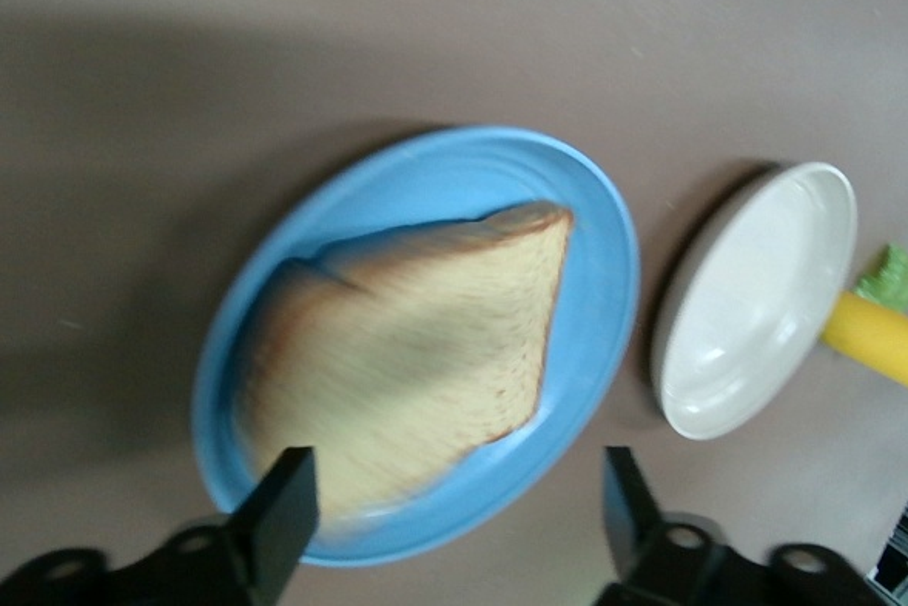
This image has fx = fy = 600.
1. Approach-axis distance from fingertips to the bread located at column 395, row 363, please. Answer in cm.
5.5cm
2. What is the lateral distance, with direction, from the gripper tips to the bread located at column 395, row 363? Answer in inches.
left by 1.1in
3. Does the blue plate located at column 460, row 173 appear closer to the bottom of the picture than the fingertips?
no
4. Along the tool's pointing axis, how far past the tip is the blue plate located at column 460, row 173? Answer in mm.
73mm
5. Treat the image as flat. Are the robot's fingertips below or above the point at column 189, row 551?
above
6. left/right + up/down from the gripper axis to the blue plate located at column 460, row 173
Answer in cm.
left by 0.4cm / up by 8.3cm
